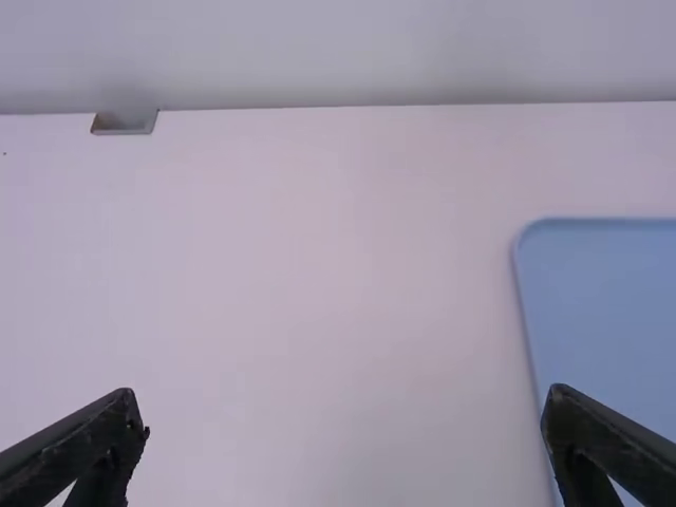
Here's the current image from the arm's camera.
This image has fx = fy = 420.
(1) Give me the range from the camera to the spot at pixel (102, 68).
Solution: about 402 mm
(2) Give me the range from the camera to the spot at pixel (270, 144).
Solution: about 393 mm
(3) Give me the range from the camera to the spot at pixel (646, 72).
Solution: about 395 mm
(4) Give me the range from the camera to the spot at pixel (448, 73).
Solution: about 401 mm
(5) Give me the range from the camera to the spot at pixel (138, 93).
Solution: about 427 mm
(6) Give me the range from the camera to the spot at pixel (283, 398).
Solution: about 287 mm
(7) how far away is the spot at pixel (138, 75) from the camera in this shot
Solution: about 408 mm
